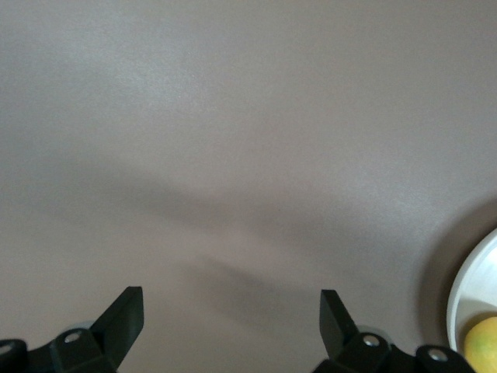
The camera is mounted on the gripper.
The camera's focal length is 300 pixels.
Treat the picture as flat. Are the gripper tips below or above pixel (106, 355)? above
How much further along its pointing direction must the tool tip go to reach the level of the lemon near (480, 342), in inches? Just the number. 2.9
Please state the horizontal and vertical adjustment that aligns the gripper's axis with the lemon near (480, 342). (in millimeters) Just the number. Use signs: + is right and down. +196, +68
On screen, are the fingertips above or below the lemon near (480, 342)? above
